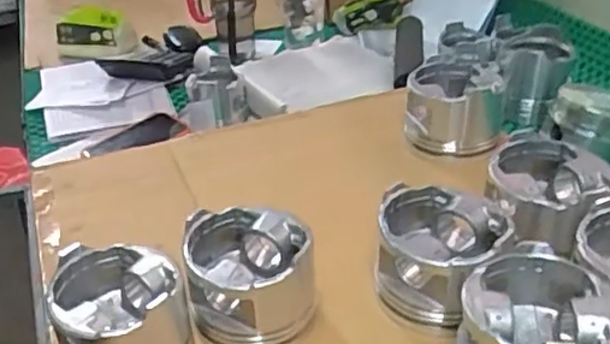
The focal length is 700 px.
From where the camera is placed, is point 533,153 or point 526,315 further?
point 533,153

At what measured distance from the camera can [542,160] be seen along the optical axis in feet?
2.318

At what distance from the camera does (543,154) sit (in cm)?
68.7

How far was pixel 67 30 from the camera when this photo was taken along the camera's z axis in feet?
4.344

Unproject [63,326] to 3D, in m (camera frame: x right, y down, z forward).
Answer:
(-0.173, 0.111, 0.487)

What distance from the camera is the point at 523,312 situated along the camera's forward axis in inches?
21.94

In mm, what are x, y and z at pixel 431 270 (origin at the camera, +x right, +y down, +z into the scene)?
(94, 74, 543)

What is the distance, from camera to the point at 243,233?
59.4 centimetres

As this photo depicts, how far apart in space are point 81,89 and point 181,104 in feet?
0.610

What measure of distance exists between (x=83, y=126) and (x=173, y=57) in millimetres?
221

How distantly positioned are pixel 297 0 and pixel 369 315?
0.901 m

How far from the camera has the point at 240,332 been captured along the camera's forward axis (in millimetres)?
546

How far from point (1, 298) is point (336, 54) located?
2.565 feet

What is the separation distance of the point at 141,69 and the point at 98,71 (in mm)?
130

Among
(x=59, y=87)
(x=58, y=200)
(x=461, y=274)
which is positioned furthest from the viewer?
(x=59, y=87)

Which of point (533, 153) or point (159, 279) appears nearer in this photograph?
point (159, 279)

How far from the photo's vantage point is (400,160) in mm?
848

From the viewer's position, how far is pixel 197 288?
1.774ft

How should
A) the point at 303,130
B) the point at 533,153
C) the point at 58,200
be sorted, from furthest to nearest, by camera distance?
the point at 303,130, the point at 58,200, the point at 533,153

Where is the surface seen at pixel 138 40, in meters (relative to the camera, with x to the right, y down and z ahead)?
(-0.339, -0.269, 1.412)

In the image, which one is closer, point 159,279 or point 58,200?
point 159,279

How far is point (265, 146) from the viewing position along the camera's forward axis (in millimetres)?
875

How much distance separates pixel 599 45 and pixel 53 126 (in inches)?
34.82
